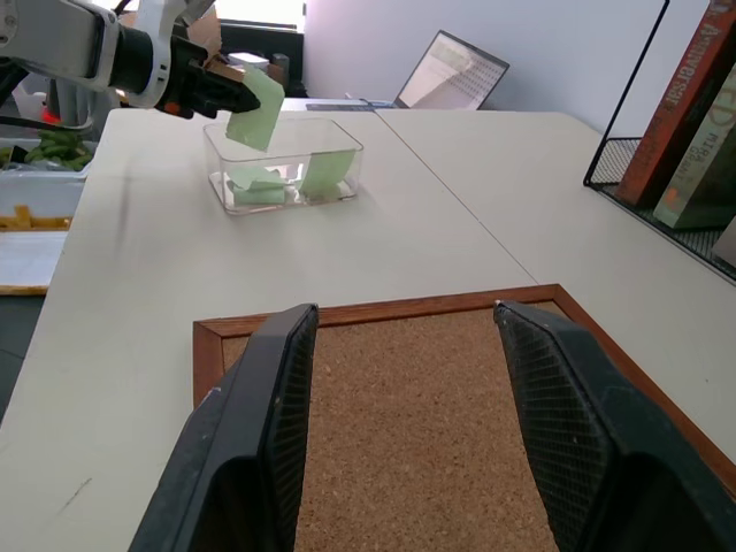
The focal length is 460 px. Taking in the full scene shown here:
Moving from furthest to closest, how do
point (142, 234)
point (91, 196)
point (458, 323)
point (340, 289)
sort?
point (91, 196) > point (142, 234) > point (340, 289) > point (458, 323)

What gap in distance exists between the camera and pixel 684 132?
0.503 meters

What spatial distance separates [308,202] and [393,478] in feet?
1.035

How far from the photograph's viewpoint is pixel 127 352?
0.947ft

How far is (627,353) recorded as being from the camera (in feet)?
1.115

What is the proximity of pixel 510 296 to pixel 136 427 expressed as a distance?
278 mm

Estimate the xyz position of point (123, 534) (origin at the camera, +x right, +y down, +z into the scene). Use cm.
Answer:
(-10.8, 11.7, 20.3)

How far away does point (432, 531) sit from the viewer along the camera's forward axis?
0.691 ft

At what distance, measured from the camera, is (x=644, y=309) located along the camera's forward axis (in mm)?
390

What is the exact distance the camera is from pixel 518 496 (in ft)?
0.752

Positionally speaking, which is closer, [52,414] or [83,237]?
[52,414]

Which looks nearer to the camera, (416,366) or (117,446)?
(117,446)

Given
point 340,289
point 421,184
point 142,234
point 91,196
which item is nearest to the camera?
point 340,289

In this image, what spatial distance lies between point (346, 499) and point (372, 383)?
7.4 centimetres

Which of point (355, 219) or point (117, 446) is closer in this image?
point (117, 446)

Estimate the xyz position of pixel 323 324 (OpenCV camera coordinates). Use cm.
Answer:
(-2.6, 3.3, 31.4)

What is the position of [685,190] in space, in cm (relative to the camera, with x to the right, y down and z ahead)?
(35.9, -9.6, 49.5)

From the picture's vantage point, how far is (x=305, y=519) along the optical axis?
208mm

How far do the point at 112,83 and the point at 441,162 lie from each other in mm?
395

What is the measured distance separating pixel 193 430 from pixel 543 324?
6.1cm

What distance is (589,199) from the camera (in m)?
0.568

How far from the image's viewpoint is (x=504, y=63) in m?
0.933

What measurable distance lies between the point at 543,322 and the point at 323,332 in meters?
0.236
